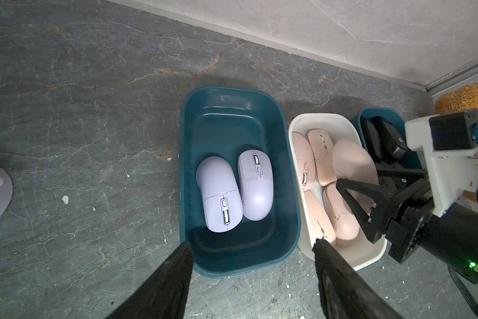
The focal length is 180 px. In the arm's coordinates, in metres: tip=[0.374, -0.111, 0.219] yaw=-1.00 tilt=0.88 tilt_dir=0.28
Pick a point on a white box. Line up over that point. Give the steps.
White box: pixel (320, 117)
Spot straight below the gripper: (210, 235)
Offset right in the image ≈ 0.185 m
Offset up in the image ≈ 0.195 m
Image right, in the arm's axes = (cos(yaw), sin(yaw)) = (cos(-1.00), sin(-1.00)) = (0.540, -0.841)
Image up, in the arm's axes = (-sin(yaw), cos(yaw)) = (0.841, 0.540)
Move = offset right × image right + offset up × image up = 0.185 × (0.540, -0.841) + 0.195 × (0.841, 0.540) = (0.264, -0.050) m
Goal = tip + move = (0.374, -0.111) + (0.264, -0.050) = (0.638, -0.161) m
Length of the move = √(0.264² + (-0.050)²) = 0.269 m
Lined up already (within 0.02 m)? 0.269 ≥ 0.02, so no
